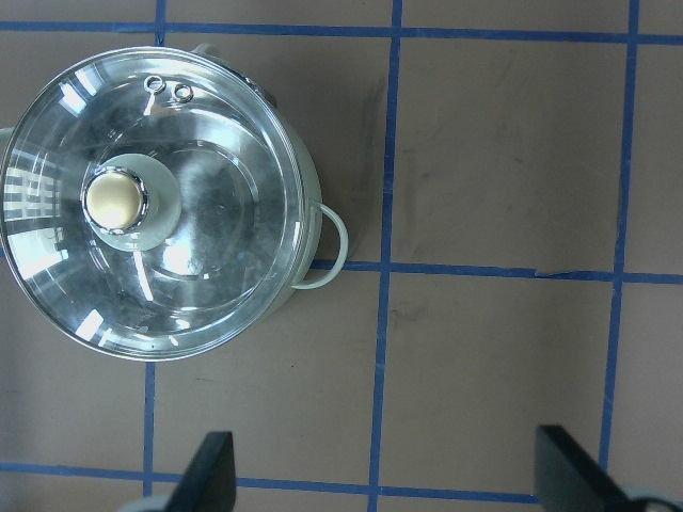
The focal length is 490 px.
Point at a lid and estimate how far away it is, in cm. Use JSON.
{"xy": [153, 194], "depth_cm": 33.5}
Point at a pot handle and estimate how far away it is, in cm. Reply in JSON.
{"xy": [331, 213], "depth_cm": 39.4}
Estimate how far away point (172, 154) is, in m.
0.426
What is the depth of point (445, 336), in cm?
51.5
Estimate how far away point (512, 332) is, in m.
0.513
